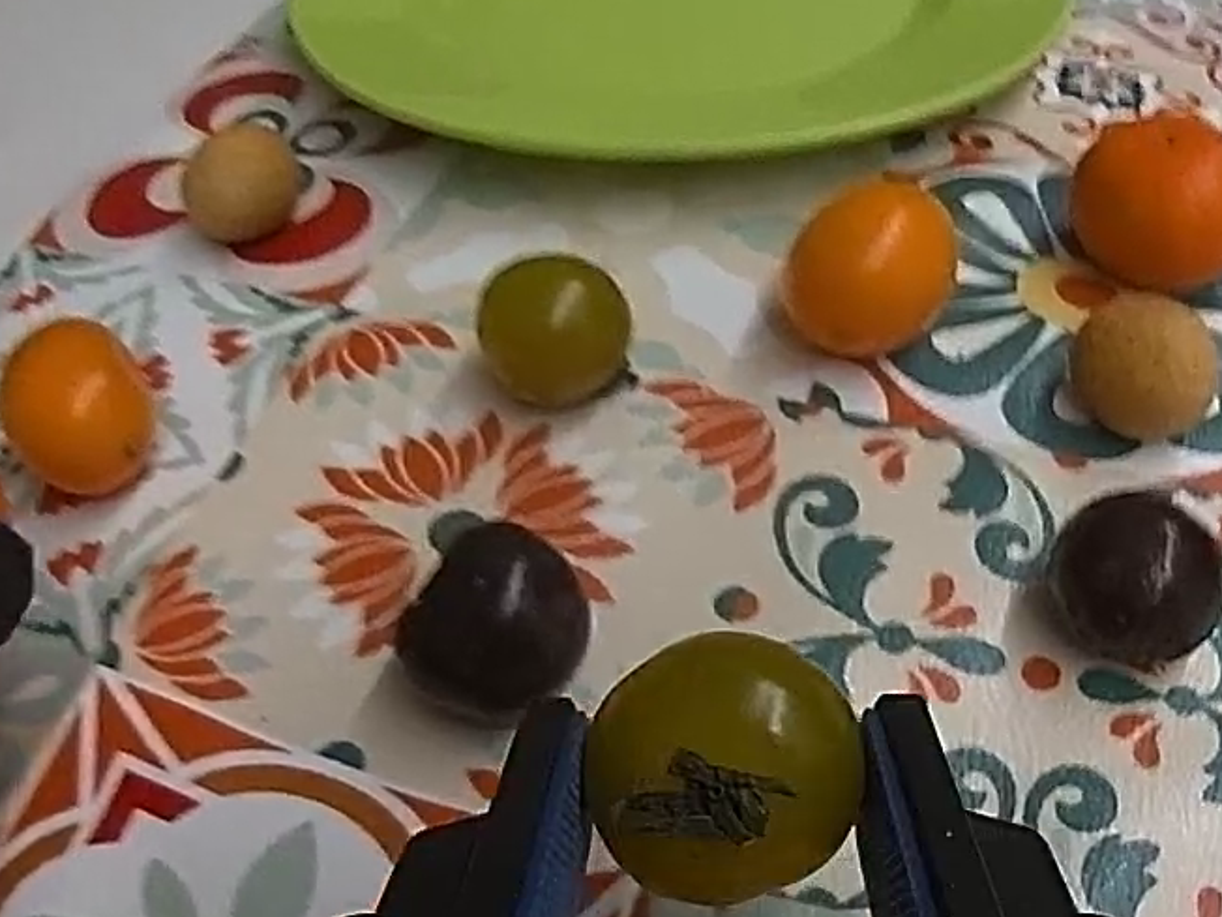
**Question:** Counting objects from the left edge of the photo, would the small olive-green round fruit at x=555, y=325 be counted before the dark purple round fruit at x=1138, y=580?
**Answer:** Yes

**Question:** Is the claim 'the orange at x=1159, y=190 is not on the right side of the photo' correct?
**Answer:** No

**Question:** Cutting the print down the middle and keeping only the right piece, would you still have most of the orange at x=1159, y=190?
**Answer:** Yes

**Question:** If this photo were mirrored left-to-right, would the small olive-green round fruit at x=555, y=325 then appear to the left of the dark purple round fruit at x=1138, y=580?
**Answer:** No

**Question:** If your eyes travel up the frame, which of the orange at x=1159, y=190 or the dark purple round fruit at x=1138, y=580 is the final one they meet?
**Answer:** The orange

